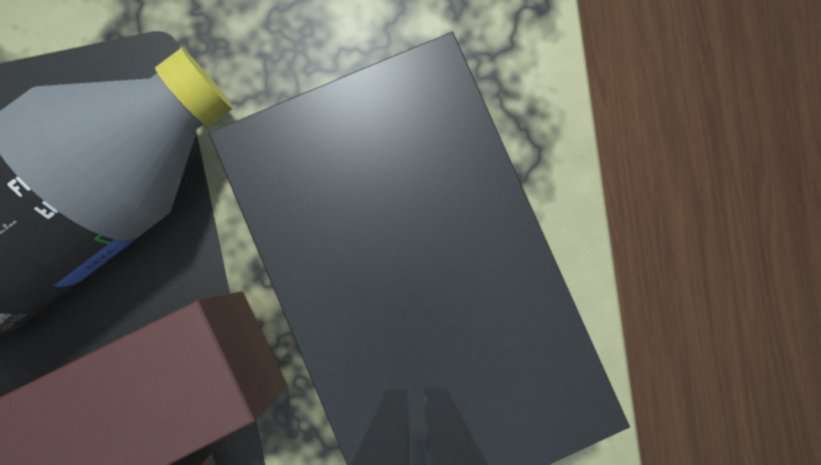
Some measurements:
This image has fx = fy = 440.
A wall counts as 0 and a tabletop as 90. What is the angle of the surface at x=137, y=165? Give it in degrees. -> 33°
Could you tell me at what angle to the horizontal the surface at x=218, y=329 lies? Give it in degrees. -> 90°
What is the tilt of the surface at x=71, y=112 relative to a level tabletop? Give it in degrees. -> 31°
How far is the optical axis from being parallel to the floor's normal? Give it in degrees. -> 3°
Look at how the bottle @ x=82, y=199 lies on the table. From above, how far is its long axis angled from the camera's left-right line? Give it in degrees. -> 39°
